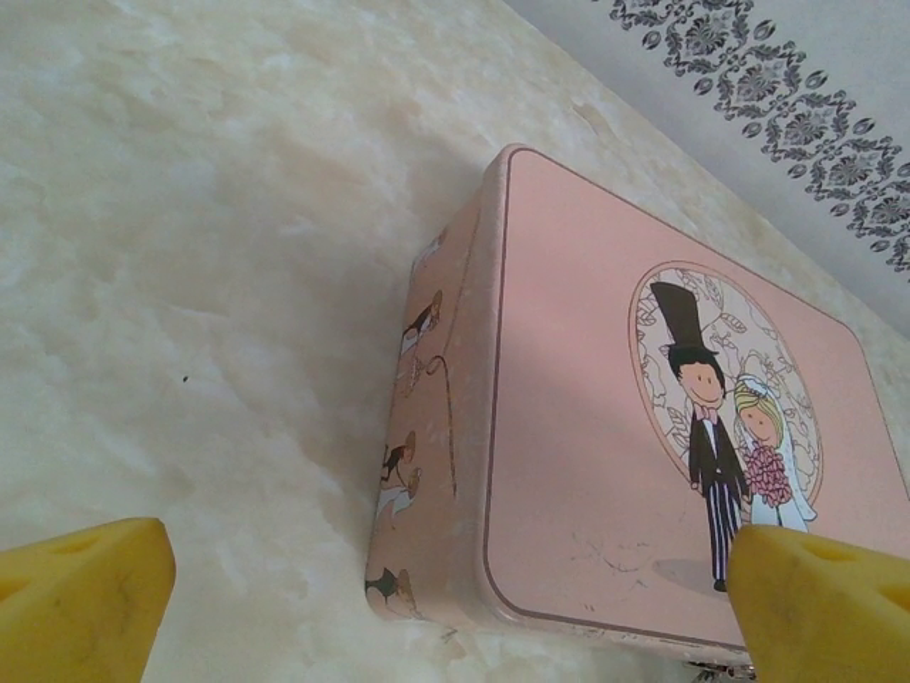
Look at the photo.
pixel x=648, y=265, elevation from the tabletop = 0.085 metres
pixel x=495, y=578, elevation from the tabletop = 0.085 metres
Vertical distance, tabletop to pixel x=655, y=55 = 0.036 metres
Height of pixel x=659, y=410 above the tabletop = 0.085 metres
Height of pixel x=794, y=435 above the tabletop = 0.085 metres
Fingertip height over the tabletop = 0.130 metres
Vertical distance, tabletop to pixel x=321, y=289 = 0.000 metres
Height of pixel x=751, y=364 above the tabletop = 0.085 metres
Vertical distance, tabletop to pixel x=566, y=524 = 0.085 metres
